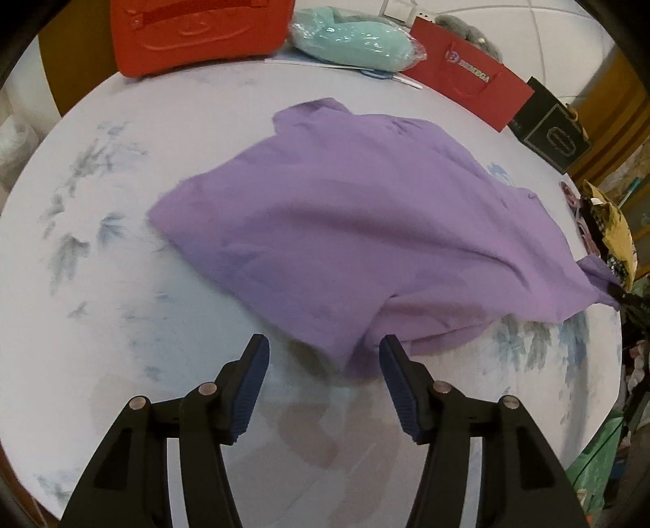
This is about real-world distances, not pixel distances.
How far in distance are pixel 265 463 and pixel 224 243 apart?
14.9 cm

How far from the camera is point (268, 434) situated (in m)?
0.131

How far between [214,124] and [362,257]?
0.212 m

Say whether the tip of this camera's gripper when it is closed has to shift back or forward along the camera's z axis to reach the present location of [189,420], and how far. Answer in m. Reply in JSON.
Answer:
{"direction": "back", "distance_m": 0.072}

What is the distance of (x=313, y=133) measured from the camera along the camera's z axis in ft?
0.673

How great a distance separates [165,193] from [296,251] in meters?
0.130

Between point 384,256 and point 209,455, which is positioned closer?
point 209,455

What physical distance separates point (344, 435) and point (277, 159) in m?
0.216

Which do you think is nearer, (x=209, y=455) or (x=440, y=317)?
(x=209, y=455)

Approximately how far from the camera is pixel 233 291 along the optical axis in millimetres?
157

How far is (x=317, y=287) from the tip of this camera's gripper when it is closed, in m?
0.038

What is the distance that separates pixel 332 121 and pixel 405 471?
0.307m

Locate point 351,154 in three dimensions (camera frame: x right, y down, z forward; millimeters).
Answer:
(24, -104, 195)

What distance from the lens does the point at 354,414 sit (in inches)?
5.73

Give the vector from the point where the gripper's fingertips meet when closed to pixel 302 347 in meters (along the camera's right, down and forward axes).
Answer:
(-0.013, 0.010, 0.025)

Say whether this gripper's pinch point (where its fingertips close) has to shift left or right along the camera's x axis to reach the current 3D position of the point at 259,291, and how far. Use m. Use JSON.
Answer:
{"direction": "left", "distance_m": 0.040}

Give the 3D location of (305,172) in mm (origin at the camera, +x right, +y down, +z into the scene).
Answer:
(-14, -81, 182)

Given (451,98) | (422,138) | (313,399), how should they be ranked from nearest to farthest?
(313,399)
(422,138)
(451,98)

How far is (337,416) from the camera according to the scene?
0.470ft

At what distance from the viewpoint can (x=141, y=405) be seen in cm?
6.0

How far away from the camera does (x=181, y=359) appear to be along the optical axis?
5.35 inches

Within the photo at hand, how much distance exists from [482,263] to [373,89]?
1.036ft

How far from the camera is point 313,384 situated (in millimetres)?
148

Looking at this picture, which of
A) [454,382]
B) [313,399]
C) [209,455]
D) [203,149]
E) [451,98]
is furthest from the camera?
[451,98]

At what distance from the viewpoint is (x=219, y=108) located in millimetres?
227

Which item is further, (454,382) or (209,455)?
(454,382)

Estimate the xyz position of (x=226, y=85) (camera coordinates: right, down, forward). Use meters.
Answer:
(-0.131, -0.262, 0.249)
